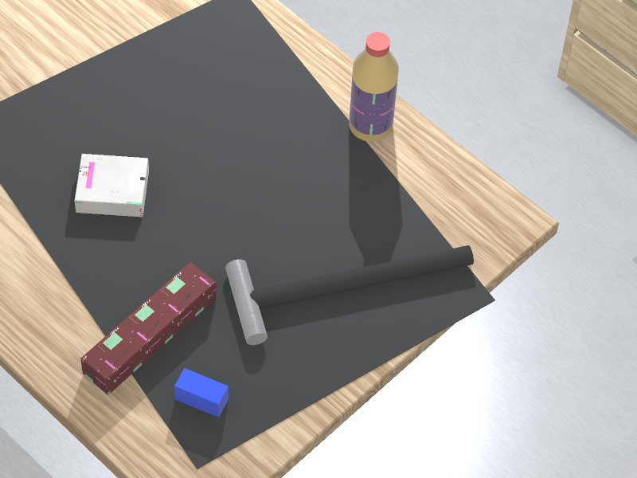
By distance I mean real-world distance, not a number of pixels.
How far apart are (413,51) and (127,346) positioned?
142.6 centimetres

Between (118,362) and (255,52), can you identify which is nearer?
(118,362)

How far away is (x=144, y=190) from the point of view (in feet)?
8.430

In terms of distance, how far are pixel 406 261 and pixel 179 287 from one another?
286 millimetres

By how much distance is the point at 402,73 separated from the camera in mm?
3677

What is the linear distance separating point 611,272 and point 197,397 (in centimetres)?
124.4

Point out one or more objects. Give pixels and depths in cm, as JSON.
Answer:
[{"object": "block", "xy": [201, 392], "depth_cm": 239.9}, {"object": "box", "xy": [148, 328], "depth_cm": 243.8}]

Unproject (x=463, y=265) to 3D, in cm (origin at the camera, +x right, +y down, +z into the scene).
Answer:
(18.3, 3.4, 253.5)

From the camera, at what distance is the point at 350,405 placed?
2.435 metres

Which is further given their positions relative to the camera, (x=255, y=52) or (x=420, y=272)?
(x=255, y=52)

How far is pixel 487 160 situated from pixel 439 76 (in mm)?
203

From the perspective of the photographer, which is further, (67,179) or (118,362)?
(67,179)

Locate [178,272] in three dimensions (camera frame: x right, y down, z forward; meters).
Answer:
(-0.172, 0.041, 2.483)

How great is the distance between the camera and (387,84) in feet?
8.369

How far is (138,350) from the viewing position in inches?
95.33

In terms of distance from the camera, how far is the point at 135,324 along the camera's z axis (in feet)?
8.006

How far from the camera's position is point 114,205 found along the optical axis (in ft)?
8.376

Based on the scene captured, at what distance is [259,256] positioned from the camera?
2.545 m
